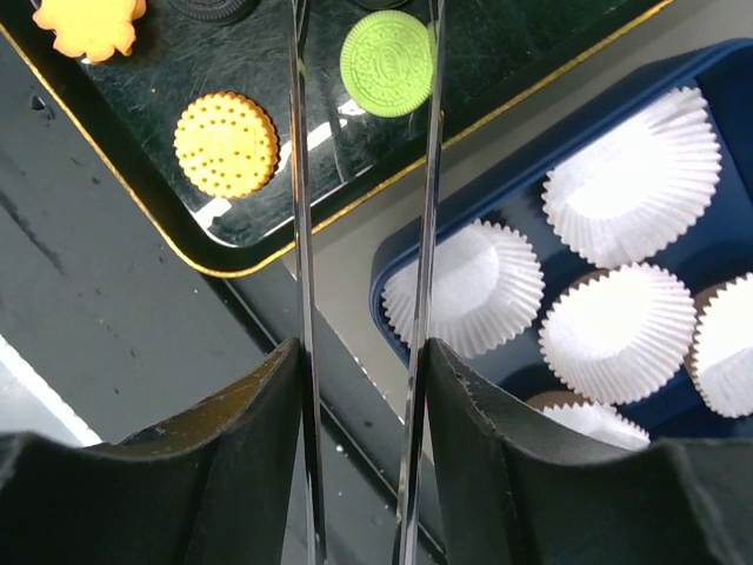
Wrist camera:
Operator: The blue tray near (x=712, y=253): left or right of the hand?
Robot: Right
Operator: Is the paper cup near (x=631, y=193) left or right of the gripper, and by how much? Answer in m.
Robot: 0.123 metres to the right
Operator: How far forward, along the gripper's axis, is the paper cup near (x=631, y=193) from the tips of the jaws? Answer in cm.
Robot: Roughly 9.0 centimetres
